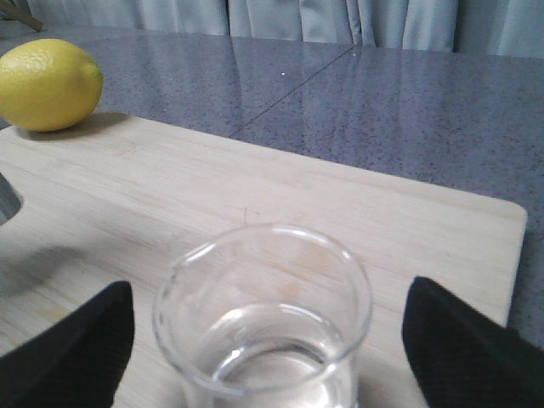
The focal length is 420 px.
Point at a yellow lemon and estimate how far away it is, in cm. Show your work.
Pixel: (52, 80)
Endpoints: (51, 39), (51, 130)
Apparent size = 130 - 39 = 91 px
Real size ≈ 6.5 cm
Distance from the camera = focal length * real size / apparent size = 420 * 6.5 / 91 = 30.0 cm
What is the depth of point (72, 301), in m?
0.176
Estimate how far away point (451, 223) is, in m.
0.201
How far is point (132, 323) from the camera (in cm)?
11.3
